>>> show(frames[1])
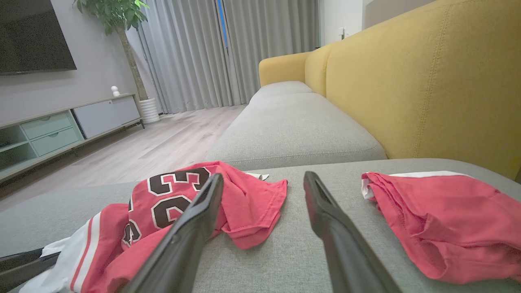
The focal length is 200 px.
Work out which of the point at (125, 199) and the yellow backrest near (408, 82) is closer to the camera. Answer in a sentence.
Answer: Of the point at (125, 199) and the yellow backrest near (408, 82), the camera is closer to the point at (125, 199).
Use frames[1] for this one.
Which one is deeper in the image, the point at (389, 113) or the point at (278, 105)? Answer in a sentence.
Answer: Of the point at (278, 105) and the point at (389, 113), the one sitting further away is the point at (278, 105).
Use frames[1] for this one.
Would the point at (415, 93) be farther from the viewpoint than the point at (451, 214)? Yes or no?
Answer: Yes.
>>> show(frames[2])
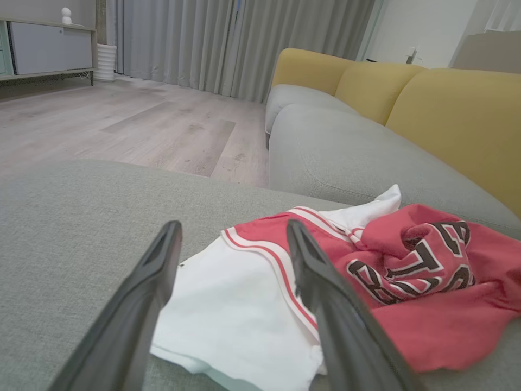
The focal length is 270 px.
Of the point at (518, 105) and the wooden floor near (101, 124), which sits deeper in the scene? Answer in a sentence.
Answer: Looking at the point at (518, 105) and the wooden floor near (101, 124), the one further back is the wooden floor near (101, 124).
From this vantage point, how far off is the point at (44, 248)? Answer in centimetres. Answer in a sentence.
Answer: The distance between the lens and the point at (44, 248) is 20.1 cm.
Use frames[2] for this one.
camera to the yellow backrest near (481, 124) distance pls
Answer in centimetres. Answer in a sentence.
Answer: The yellow backrest near (481, 124) is at a depth of 93.1 cm.
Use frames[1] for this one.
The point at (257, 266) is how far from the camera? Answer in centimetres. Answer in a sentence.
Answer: From the lens, the point at (257, 266) is about 20.7 cm away.
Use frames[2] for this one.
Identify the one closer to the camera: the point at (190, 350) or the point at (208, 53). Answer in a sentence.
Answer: Of the point at (208, 53) and the point at (190, 350), the one nearer the lens is the point at (190, 350).
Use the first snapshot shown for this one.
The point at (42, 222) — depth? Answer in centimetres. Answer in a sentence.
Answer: The estimated depth of the point at (42, 222) from the camera is 34.3 cm.
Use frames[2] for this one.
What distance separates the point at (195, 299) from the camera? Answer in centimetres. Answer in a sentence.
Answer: The estimated depth of the point at (195, 299) from the camera is 18.0 cm.
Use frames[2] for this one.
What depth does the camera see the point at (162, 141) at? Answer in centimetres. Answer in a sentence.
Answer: The depth of the point at (162, 141) is 154.0 cm.
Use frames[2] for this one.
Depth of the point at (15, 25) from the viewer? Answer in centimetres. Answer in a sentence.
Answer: The camera sees the point at (15, 25) at a depth of 148.8 cm.
